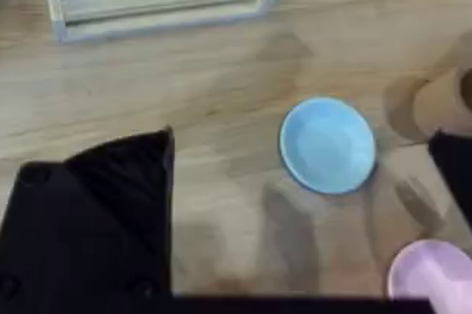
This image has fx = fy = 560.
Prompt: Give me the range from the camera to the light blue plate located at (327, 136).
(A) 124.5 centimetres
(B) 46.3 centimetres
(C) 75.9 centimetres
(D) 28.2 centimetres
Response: B

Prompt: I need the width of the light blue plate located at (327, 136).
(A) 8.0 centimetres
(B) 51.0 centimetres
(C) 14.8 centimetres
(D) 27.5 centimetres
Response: A

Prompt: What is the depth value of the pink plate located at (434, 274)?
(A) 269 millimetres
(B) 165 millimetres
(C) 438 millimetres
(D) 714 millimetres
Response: C

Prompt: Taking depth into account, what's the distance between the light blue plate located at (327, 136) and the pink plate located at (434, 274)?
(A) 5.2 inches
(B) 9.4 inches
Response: A

